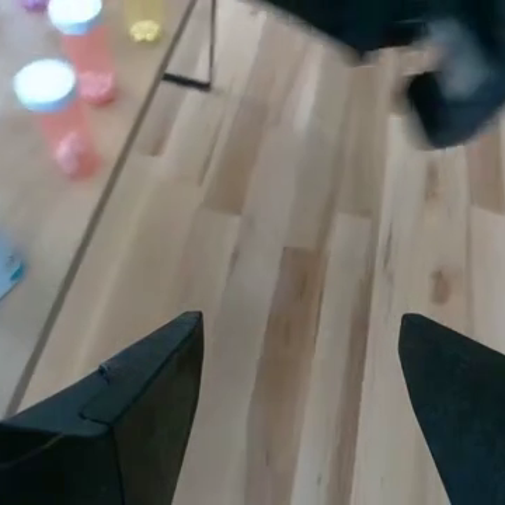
**How wide is the white cap at (46, 77), for grasping purposes? Answer in a sentence.**
It measures about 0.027 m.

